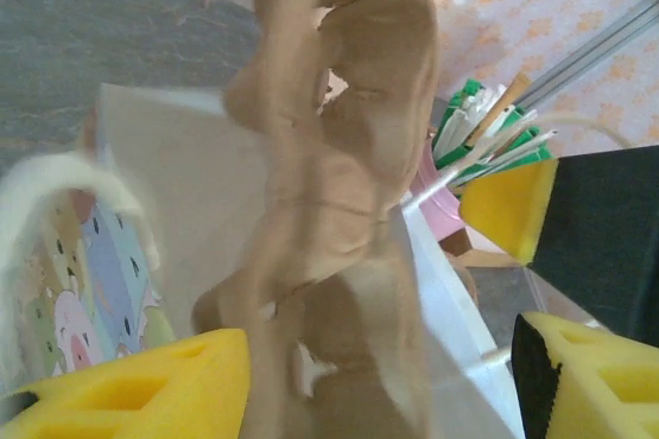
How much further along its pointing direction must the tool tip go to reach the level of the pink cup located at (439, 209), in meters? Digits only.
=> 0.346
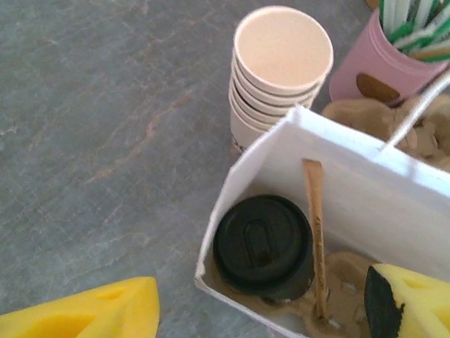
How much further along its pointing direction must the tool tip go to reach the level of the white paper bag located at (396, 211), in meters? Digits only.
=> 0.163
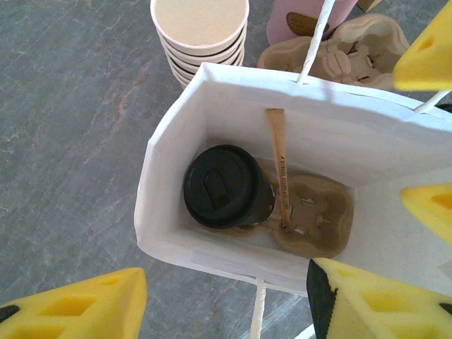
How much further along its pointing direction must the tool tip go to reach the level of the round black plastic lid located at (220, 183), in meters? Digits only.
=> 0.178
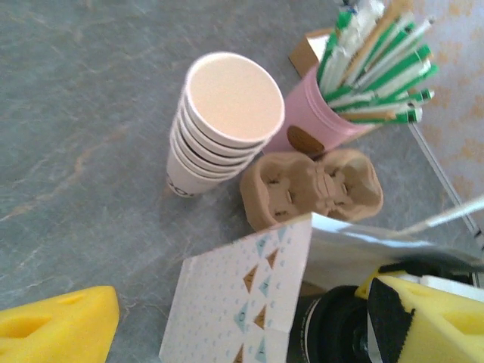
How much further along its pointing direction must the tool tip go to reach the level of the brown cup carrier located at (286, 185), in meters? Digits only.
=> 0.318
